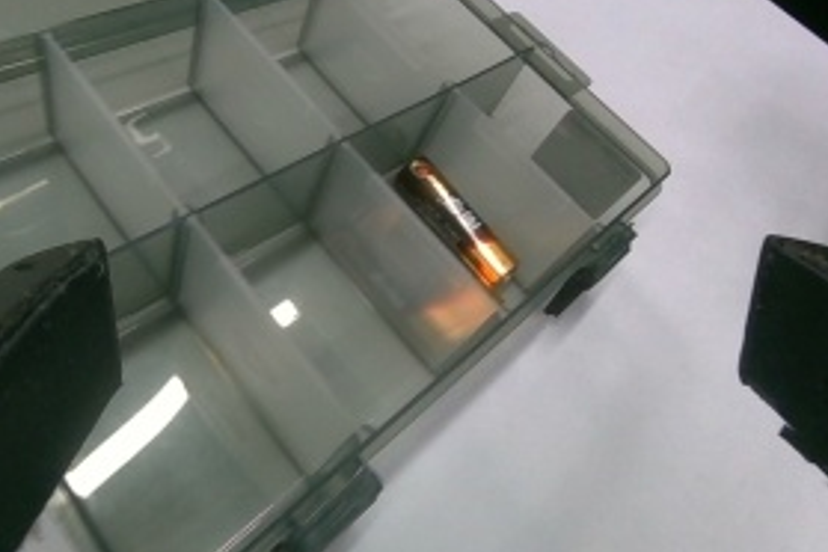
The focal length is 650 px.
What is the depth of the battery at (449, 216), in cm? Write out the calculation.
Real span ≈ 4.9 cm
Endpoints: (407, 168), (505, 280)
Span in pixels = √((505 − 407)² + (280 − 168)²) = 149 px
Depth = focal length × real span / span in pixels = 650 × 4.9 / 149 = 21.4 cm
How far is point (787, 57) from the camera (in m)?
0.380
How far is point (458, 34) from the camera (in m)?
0.249
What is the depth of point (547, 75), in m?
0.232
